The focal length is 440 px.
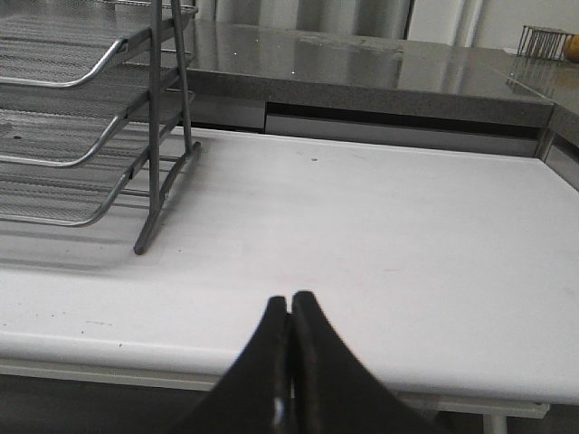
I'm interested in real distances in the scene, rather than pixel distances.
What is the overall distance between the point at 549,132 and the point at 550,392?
507 mm

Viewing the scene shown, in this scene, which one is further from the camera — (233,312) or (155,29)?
(155,29)

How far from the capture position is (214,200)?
21.05 inches

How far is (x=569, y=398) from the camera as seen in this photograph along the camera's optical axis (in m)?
0.336

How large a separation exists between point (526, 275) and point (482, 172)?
10.40 inches

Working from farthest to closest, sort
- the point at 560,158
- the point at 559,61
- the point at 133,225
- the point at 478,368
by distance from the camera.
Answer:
the point at 559,61
the point at 560,158
the point at 133,225
the point at 478,368

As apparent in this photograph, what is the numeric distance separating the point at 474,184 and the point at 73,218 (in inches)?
20.40

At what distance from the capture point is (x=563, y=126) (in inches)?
26.53

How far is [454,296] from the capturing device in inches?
16.32

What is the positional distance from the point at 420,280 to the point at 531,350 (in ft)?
0.349

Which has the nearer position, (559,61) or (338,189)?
(338,189)

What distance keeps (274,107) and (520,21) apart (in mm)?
883

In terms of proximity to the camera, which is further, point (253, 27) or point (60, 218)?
point (253, 27)

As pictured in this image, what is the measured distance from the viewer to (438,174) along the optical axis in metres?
0.663

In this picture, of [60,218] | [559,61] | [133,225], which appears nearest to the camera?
[60,218]

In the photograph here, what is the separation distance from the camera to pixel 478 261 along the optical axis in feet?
1.533

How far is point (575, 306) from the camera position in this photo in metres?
0.417

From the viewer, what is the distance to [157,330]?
34.6 centimetres

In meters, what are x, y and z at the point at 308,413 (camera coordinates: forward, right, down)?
(0.067, 0.003, 0.031)

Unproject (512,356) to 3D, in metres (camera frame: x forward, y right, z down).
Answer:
(0.356, 0.179, 0.119)

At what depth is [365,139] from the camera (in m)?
0.742

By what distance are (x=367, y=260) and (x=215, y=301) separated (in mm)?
162

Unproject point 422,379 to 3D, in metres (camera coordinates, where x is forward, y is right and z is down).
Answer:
(0.333, 0.101, 0.128)
